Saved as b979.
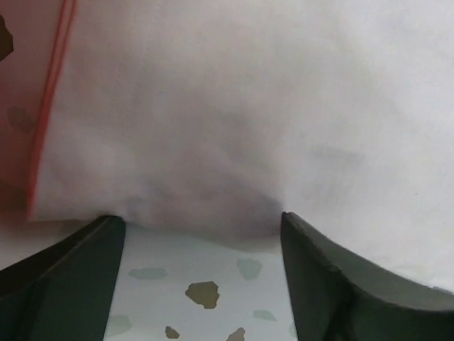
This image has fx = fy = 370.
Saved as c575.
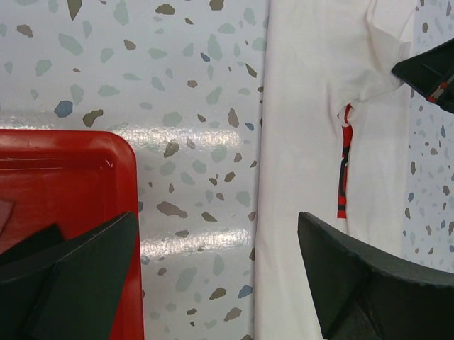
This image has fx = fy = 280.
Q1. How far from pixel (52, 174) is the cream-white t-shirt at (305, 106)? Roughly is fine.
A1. Approx. 27 centimetres.

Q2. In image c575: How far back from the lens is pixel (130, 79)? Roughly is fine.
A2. Approx. 25 centimetres.

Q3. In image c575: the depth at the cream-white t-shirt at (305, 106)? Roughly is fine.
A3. Approx. 33 centimetres.

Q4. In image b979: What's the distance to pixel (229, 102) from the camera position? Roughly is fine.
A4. Approx. 14 centimetres.

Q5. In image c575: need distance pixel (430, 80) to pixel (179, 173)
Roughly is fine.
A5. Approx. 28 centimetres.

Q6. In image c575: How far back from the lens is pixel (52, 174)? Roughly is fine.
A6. Approx. 22 centimetres.

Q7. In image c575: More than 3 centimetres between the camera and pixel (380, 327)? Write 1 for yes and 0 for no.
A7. 1

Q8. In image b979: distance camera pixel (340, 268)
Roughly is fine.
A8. Approx. 9 centimetres.

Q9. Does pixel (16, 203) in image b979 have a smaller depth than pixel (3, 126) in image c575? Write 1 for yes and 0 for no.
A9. 1

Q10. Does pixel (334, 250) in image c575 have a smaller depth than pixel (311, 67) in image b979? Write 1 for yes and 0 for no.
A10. 1

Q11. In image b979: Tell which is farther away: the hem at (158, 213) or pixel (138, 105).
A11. The hem at (158, 213).

